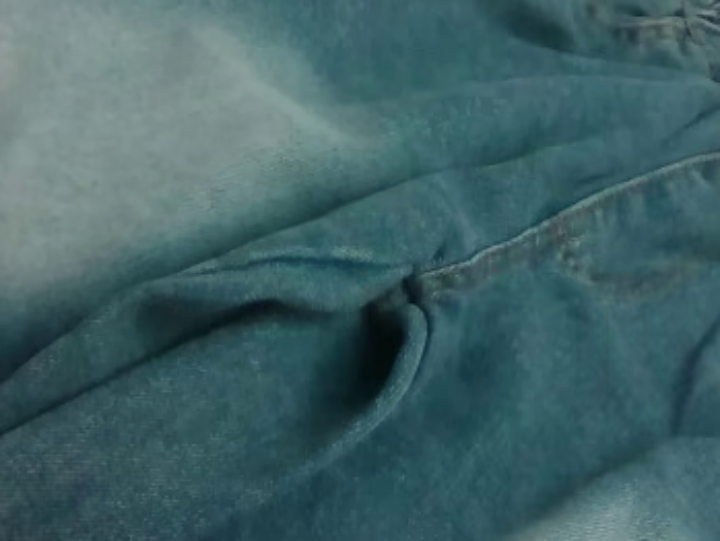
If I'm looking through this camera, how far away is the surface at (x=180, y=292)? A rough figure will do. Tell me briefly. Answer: Close to 11 in.
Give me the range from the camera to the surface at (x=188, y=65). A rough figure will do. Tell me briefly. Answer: 14 in or so.
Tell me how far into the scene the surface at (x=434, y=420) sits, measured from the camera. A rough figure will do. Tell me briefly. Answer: Approximately 13 in.
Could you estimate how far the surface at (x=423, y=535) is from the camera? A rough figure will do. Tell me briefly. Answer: Maybe 12 in.
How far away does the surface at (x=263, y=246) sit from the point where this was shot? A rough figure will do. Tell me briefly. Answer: Approximately 12 in.
